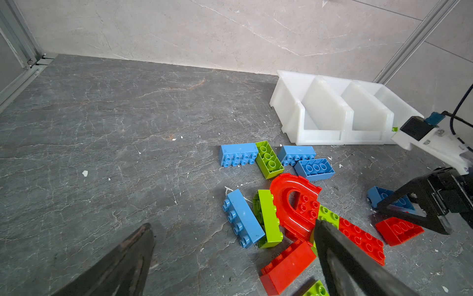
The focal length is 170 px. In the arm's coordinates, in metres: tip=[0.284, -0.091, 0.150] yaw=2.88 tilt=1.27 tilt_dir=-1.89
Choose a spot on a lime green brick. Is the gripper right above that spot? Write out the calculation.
Lime green brick: pixel (271, 168)
Spot straight below the gripper: (213, 280)
Offset right in the picture ≈ 0.086 m
Offset up in the picture ≈ 0.143 m
Picture right, in the arm's axes = (cos(yaw), sin(yaw)) = (cos(2.88), sin(2.88)) = (-0.966, 0.259)
Picture up, in the arm's axes = (-sin(yaw), cos(yaw)) = (-0.259, -0.966)
Move = offset right × picture right + offset up × picture up = 0.086 × (-0.966, 0.259) + 0.143 × (-0.259, -0.966) = (-0.120, -0.116) m
Target = tip + move = (0.284, -0.091) + (-0.120, -0.116) = (0.164, -0.207) m
Distance to move = √((-0.120)² + (-0.116)²) = 0.167 m
Lined up (within 0.02 m)? 0.167 ≥ 0.02, so no
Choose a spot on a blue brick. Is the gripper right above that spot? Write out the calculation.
Blue brick: pixel (247, 227)
Spot straight below the gripper: (213, 280)
Offset right in the picture ≈ 0.034 m
Offset up in the picture ≈ 0.043 m
Picture right, in the arm's axes = (cos(yaw), sin(yaw)) = (cos(2.88), sin(2.88)) = (-0.966, 0.259)
Picture up, in the arm's axes = (-sin(yaw), cos(yaw)) = (-0.259, -0.966)
Move = offset right × picture right + offset up × picture up = 0.034 × (-0.966, 0.259) + 0.043 × (-0.259, -0.966) = (-0.044, -0.033) m
Target = tip + move = (0.284, -0.091) + (-0.044, -0.033) = (0.240, -0.124) m
Distance to move = √((-0.044)² + (-0.033)²) = 0.055 m
Lined up (within 0.02 m)? 0.055 ≥ 0.02, so no
